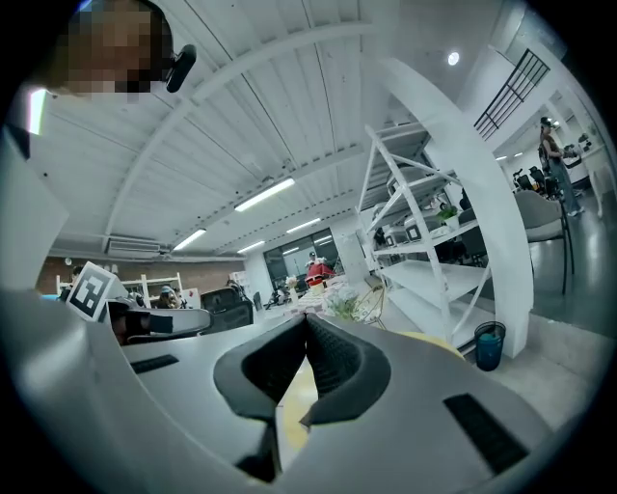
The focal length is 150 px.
The surface at (274, 231) — depth? Measure in meters. Approximately 4.79 m.
From the camera's point of view, which is nearer: the surface at (244, 252) or the surface at (247, 223)? Looks like the surface at (247, 223).
what is distance of the surface at (275, 218) to the camera
Measure in meters. Looks like 4.44 m.
The surface at (275, 205) is how far from the camera? Measure in meters. Roughly 3.62 m.
